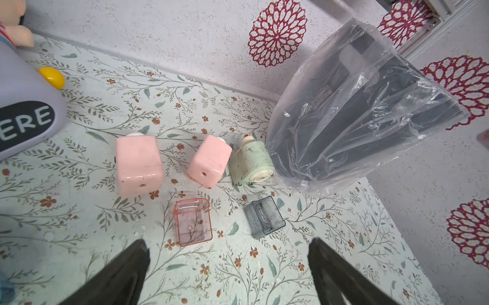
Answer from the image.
(1) What's the physical length of the gripped pink sharpener at (138,160)?
(A) 9 mm
(B) 19 mm
(C) 80 mm
(D) 38 mm
Solution: C
